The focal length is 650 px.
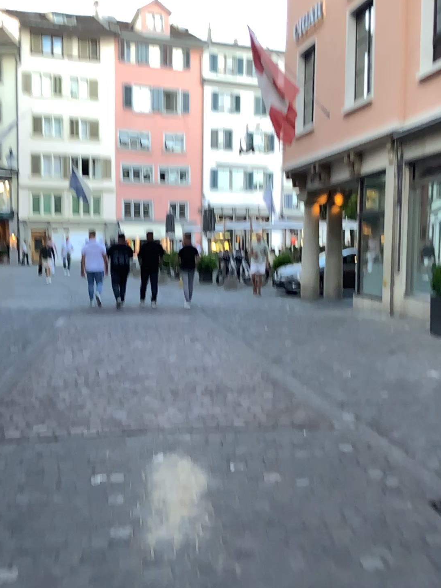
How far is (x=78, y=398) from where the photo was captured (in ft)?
15.2

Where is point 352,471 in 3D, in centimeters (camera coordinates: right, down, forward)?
(71, 96, 355)

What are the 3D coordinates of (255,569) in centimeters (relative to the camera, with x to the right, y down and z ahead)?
(14, 108, 255)

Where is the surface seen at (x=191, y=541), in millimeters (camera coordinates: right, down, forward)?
(-124, 1055, 2765)

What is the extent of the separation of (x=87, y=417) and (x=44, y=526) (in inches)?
56.8

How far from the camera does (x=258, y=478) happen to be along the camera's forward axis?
3.44m

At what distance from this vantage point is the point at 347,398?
15.6 feet

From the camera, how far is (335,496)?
3.32 meters

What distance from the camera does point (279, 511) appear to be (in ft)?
10.4

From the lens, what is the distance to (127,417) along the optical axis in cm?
428

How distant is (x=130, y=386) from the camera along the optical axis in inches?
194

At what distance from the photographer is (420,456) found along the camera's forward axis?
12.2 feet

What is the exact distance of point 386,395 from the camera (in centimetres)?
481
